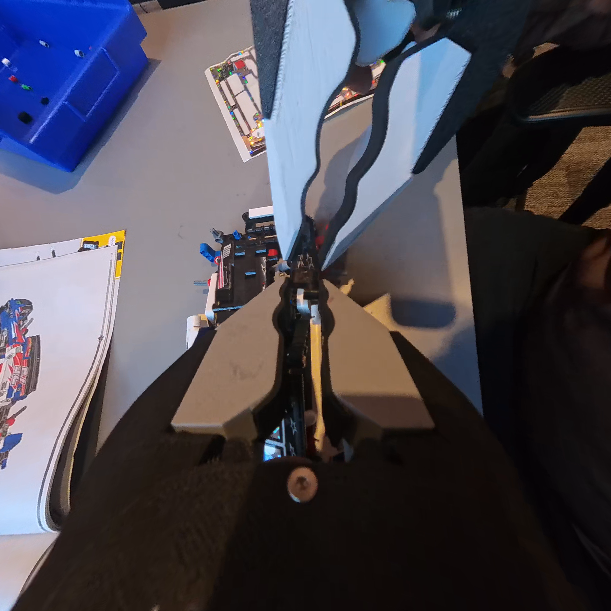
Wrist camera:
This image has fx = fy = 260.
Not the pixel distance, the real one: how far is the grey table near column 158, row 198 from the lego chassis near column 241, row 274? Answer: 7.0 in
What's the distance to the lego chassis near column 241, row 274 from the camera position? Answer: 7.1 in
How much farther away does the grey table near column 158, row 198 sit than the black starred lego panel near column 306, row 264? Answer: 5.5 in
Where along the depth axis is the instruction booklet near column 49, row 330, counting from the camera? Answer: 10.0 in
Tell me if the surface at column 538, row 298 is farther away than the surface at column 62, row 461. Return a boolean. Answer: True
